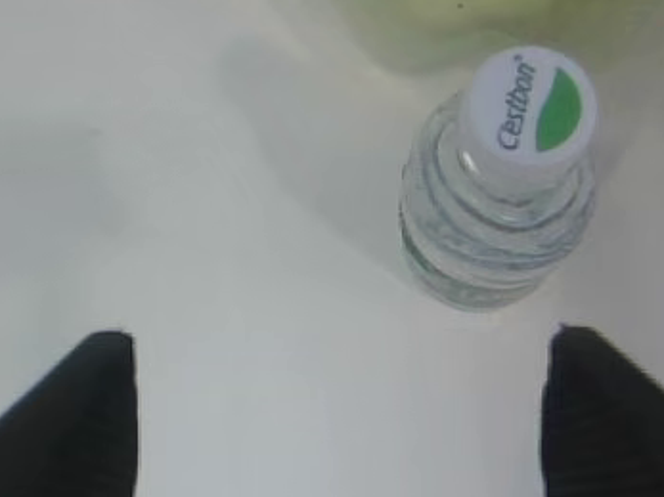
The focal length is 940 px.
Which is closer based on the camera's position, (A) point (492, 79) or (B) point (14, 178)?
(A) point (492, 79)

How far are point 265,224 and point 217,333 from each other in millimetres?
49

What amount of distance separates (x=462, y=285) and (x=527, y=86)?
4.35 inches

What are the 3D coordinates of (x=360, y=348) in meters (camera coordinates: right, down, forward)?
(0.012, 0.040, 0.389)

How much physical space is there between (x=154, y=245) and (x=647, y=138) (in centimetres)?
21.3

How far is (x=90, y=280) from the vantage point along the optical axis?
1.325 ft

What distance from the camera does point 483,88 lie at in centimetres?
22.3

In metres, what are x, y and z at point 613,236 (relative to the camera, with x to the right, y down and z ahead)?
(0.115, -0.005, 0.389)

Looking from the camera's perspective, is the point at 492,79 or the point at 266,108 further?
the point at 266,108

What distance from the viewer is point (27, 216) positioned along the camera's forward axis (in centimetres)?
41.1

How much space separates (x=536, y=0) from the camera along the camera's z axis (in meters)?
0.407

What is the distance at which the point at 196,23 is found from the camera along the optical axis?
420mm

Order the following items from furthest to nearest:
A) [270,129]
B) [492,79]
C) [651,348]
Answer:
[270,129]
[651,348]
[492,79]

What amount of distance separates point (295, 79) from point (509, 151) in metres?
0.208

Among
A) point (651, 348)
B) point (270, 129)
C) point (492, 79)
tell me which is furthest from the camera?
point (270, 129)

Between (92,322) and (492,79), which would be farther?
(92,322)

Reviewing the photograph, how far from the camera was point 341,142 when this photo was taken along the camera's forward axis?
0.405 m

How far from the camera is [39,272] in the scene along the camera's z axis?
1.332ft

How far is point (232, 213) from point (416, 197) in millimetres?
138

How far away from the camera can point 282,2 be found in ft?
1.374

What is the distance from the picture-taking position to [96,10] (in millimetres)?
426

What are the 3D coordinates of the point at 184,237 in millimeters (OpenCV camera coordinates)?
(-63, -5, 403)
